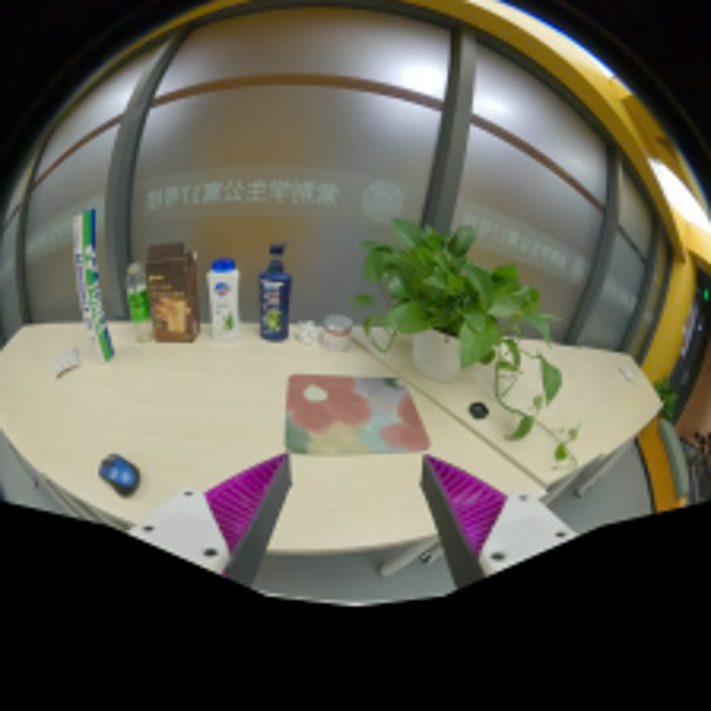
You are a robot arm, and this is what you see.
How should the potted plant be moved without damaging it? Hold it by the pot and keep the trailing stems from snagging.
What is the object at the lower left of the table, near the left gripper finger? It is a computer mouse.
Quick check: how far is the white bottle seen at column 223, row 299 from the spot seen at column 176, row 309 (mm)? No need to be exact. 127 millimetres
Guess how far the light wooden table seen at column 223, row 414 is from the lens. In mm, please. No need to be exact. 454 millimetres
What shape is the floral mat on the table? It is a rectangle with rounded corners.
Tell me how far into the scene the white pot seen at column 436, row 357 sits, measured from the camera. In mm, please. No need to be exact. 617 millimetres
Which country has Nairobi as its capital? Kenya
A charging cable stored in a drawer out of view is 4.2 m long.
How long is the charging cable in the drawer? The charging cable is 4.2 m long.
